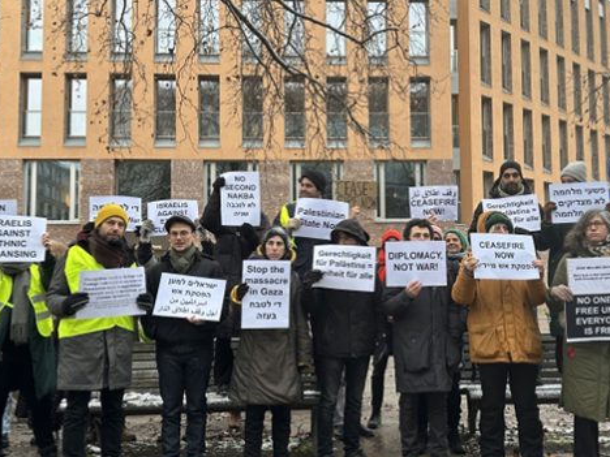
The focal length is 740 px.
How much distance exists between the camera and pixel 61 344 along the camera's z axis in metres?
5.57

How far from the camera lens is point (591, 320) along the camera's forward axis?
563cm

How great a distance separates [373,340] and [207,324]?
1.36 metres

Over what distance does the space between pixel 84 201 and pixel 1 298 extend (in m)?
25.5

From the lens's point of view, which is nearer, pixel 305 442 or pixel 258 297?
pixel 258 297

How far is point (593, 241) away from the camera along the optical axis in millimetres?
5785

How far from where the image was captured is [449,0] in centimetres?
3256

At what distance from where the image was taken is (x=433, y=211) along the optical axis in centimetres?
777

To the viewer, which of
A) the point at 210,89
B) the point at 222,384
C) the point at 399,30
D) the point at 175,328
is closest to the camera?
the point at 175,328

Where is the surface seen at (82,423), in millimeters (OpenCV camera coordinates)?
(-1637, 1443, 5569)

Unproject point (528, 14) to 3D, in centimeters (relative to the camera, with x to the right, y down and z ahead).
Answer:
(1141, -1091, 3738)

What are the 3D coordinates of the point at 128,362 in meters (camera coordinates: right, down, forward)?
(-1.32, 1.01, 5.64)

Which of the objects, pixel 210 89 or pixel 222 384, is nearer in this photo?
pixel 222 384

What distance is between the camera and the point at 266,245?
19.7 ft

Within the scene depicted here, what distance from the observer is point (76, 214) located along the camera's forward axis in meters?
31.2

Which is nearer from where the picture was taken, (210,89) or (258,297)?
(258,297)

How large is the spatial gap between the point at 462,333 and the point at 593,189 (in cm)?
192

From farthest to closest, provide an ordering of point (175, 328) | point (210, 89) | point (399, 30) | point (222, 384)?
1. point (210, 89)
2. point (399, 30)
3. point (222, 384)
4. point (175, 328)

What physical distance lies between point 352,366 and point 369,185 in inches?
113

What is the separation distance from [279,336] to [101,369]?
1.35 m

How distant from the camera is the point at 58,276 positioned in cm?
561

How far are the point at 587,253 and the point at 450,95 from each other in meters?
27.4

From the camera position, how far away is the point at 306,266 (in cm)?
712
